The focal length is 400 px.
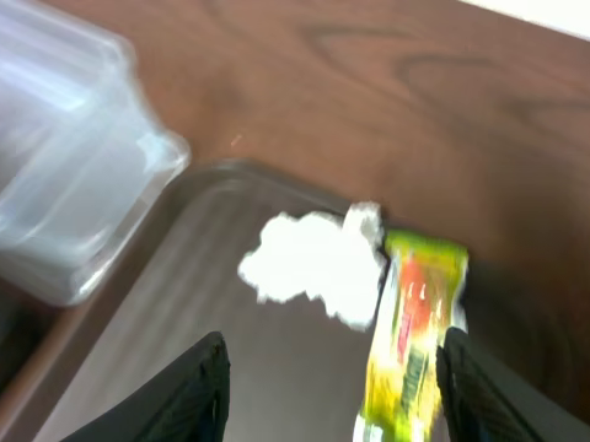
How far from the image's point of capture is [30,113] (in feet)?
1.153

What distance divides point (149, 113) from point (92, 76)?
2.91 inches

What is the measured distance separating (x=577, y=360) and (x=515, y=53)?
264mm

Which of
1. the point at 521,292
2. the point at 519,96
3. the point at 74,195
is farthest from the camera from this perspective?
the point at 519,96

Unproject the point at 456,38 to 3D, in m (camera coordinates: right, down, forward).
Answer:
(0.150, -0.169, 0.356)

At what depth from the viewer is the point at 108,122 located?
9.31 inches

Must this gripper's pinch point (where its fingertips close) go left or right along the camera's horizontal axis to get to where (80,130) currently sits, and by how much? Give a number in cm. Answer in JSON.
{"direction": "left", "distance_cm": 12.1}

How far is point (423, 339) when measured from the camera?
0.245 meters

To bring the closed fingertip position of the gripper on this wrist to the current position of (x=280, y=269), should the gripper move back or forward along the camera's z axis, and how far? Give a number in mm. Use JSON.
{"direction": "forward", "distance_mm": 173}

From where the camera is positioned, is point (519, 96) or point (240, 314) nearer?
point (240, 314)

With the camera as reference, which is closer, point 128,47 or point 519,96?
point 519,96

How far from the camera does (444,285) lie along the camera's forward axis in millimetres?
244

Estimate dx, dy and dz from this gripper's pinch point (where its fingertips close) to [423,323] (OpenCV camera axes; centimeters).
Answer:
(7.4, 3.1, 15.2)

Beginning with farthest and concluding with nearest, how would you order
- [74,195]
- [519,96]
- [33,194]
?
[519,96]
[74,195]
[33,194]

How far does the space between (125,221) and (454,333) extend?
0.268m

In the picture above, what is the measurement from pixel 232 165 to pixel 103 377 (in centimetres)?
16.9

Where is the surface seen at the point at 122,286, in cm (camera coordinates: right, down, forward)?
(-11.9, 4.6, 28.6)

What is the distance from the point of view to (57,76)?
0.328 m

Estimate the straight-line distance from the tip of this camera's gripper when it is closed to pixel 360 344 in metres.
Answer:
0.175

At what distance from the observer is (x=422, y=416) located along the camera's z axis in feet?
0.757

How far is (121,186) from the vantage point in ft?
0.930

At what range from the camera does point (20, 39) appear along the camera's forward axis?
0.297 m

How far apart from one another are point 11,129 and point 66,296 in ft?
0.531

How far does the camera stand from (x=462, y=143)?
0.314 meters

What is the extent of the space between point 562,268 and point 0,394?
1.255 feet

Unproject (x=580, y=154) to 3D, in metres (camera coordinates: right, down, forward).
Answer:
(0.231, -0.054, 0.302)

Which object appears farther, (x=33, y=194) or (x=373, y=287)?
(x=373, y=287)
